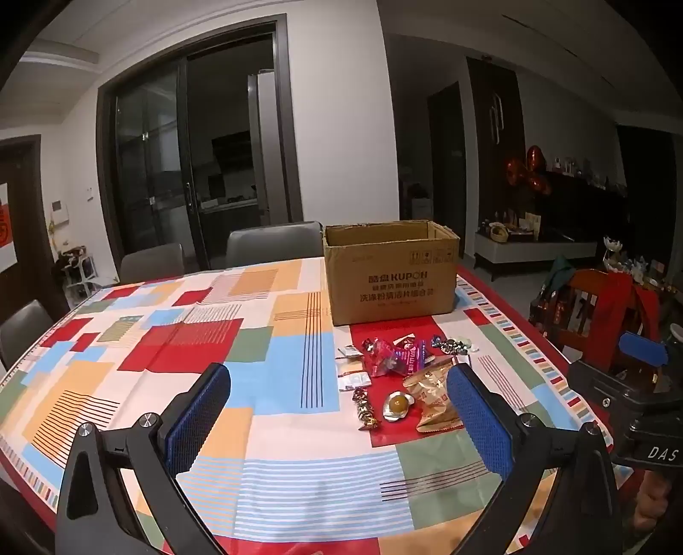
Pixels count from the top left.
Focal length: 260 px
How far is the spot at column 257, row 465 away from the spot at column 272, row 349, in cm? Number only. 22
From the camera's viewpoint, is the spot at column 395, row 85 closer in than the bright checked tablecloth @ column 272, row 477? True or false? False.
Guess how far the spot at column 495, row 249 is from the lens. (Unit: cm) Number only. 209
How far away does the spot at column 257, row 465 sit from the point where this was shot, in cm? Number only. 23
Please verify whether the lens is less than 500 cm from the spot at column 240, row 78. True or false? True.
